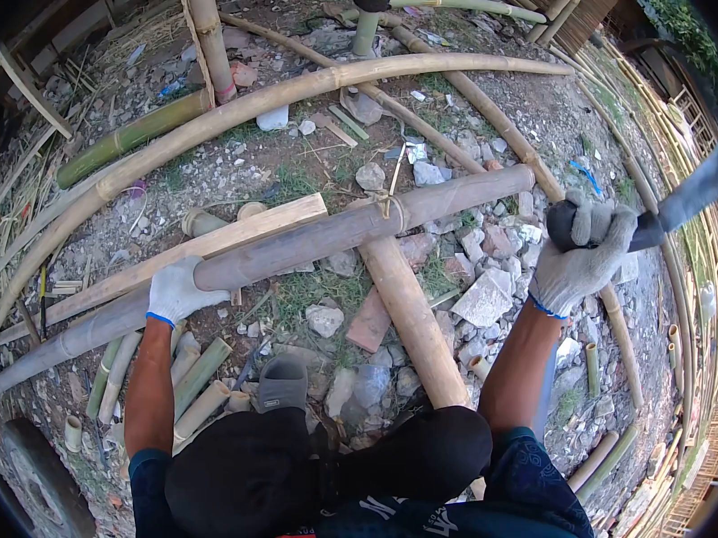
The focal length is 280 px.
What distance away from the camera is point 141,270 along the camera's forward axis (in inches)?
18.28

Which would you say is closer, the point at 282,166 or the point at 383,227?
the point at 383,227

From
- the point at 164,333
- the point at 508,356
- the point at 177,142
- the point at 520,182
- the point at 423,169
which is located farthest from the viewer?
the point at 423,169

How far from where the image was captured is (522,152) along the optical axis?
0.71 meters

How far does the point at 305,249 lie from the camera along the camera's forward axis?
0.48m

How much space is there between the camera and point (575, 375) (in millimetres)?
641

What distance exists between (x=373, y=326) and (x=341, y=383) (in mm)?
152

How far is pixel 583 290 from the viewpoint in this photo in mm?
206

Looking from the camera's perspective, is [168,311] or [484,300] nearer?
[168,311]

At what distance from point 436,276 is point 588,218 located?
0.48 metres

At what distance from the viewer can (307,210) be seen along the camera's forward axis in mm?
520

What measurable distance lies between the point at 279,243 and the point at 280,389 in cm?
30.0

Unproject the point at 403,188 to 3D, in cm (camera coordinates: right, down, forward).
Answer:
(11.9, -21.8, 71.8)

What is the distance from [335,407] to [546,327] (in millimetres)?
485

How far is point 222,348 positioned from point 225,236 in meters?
0.24

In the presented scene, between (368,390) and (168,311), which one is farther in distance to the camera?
(368,390)

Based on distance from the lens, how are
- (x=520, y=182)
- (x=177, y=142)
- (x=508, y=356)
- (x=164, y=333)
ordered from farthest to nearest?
1. (x=520, y=182)
2. (x=177, y=142)
3. (x=164, y=333)
4. (x=508, y=356)

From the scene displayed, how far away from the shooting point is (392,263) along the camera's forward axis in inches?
22.47

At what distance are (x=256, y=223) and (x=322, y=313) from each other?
23.7cm

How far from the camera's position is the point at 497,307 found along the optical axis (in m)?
0.64

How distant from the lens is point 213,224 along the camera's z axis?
55.5cm

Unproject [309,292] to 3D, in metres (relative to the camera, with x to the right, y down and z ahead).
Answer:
(-0.113, 0.053, 0.618)

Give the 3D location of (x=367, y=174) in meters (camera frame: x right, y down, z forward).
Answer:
(0.020, -0.231, 0.650)
